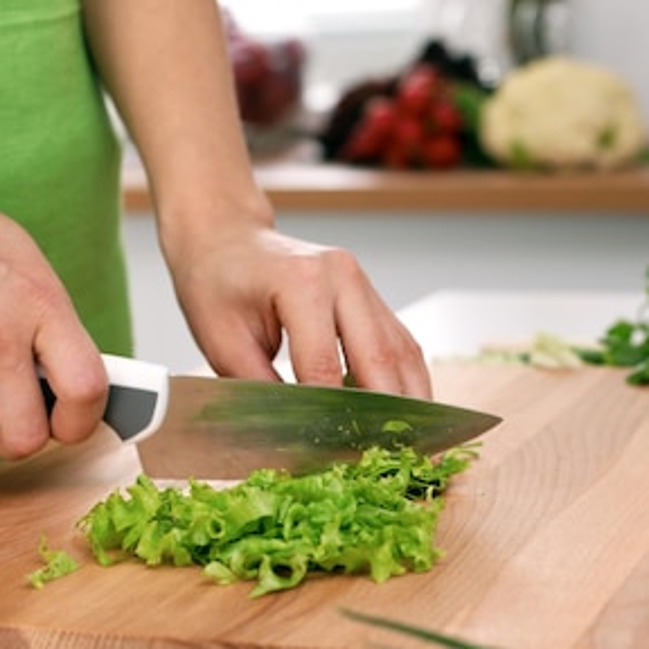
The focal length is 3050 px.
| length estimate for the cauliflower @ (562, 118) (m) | 0.14 |
